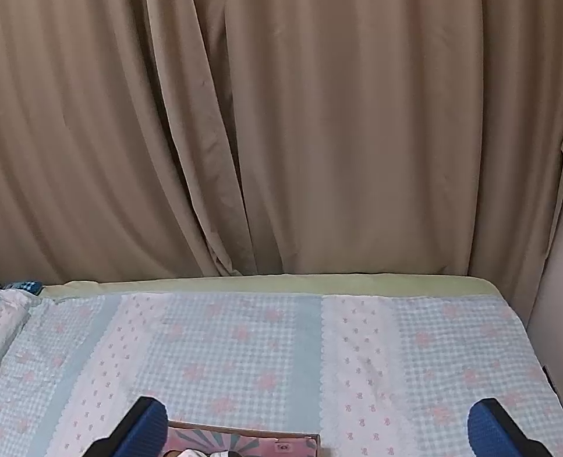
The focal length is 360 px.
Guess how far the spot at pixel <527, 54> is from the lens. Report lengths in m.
0.632 m

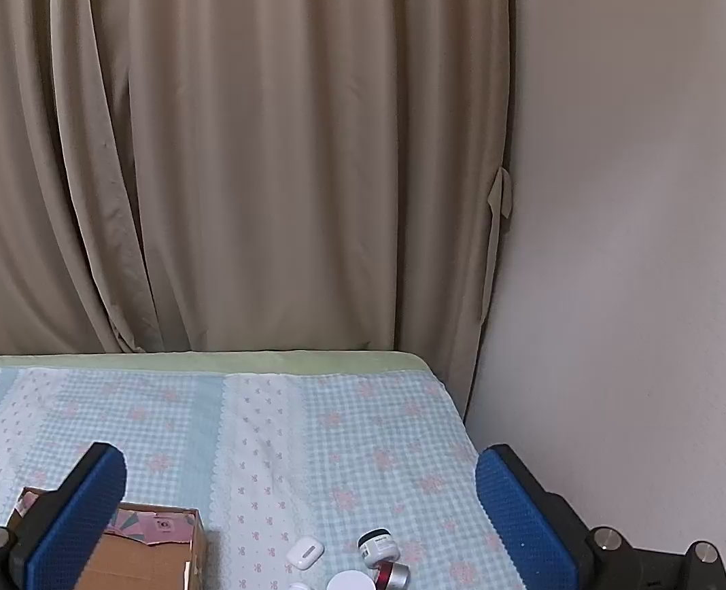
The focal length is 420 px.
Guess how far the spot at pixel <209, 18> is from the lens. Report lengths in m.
0.665 m

